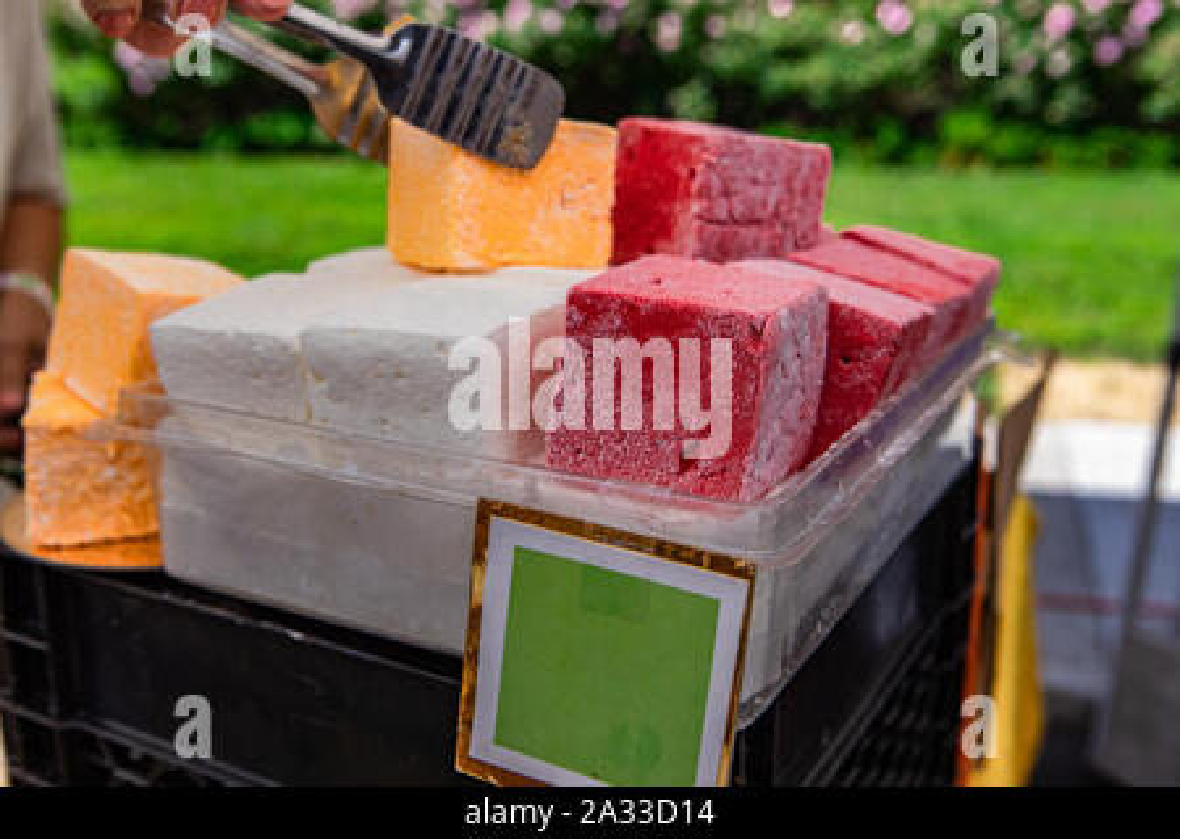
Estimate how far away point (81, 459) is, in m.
0.79
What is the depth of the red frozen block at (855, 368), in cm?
69.1
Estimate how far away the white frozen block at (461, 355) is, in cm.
64.9
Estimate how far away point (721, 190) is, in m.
0.78
